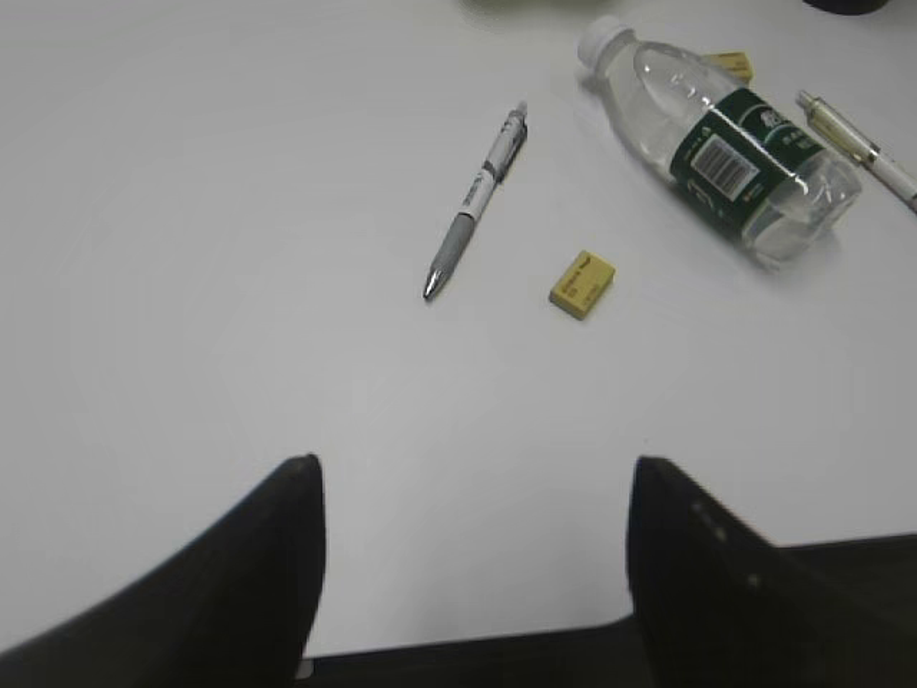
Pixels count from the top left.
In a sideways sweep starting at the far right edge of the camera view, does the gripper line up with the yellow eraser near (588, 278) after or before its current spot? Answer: before
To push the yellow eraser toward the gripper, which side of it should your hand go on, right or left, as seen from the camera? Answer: right
